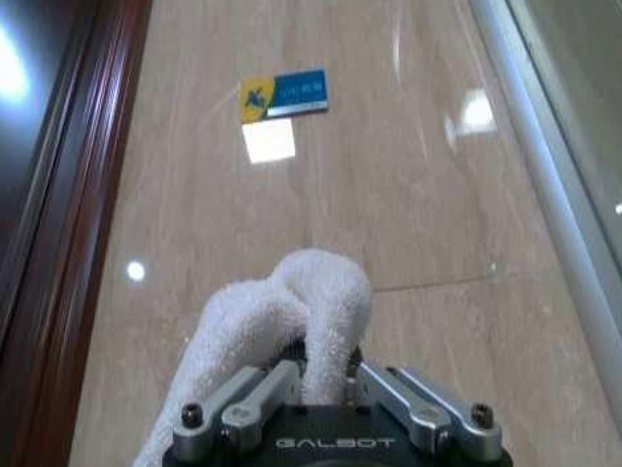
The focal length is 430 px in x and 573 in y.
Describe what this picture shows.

A robot gripper holds a white towel above a glossy beige tiled surface, with a small blue and yellow rectangular item lying further ahead.

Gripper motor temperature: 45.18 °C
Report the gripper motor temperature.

The gripper motor temperature is 45.18 °C.

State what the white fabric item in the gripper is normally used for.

Drying or wiping things

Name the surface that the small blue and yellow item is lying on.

A shiny beige tiled floor

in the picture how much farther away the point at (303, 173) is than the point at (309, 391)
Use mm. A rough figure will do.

363mm

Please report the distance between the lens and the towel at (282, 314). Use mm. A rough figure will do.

194mm

